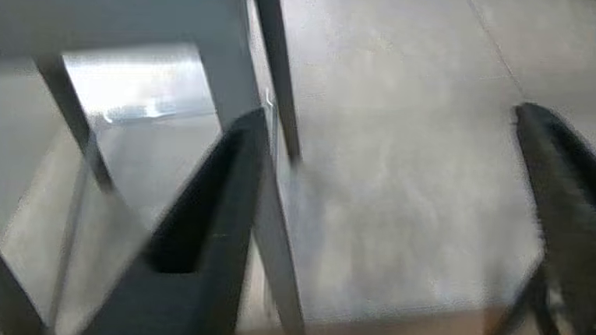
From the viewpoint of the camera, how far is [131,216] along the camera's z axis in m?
1.01

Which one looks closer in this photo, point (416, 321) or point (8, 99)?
point (416, 321)

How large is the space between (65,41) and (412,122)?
2.769 ft

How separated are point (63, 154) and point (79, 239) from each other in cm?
26.2

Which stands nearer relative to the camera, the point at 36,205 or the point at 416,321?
the point at 416,321

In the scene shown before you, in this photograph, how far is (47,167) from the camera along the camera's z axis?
1.13m

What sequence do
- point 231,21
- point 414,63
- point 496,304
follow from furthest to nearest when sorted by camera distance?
point 414,63 > point 496,304 > point 231,21

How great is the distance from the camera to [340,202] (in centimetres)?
97.8

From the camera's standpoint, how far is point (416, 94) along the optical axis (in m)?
1.19

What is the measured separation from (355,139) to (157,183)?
42.4 cm

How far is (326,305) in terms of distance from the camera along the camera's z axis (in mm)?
831

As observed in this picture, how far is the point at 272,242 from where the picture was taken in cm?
59.1

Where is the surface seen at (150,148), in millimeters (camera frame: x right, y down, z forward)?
(-317, -43, 1144)

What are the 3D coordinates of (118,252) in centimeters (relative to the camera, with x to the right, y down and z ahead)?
(-31.8, 15.1, 95.5)

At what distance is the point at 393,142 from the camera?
3.546ft

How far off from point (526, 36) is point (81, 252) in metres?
1.20

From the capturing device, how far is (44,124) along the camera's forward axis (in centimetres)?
115.0

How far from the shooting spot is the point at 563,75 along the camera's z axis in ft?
3.90

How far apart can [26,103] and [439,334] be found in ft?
3.03

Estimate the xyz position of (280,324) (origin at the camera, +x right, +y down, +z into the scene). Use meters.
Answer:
(-0.021, 0.223, 0.736)

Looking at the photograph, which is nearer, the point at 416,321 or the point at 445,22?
the point at 416,321

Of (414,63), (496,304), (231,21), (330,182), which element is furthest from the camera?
(414,63)

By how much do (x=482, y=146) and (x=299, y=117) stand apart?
1.381ft
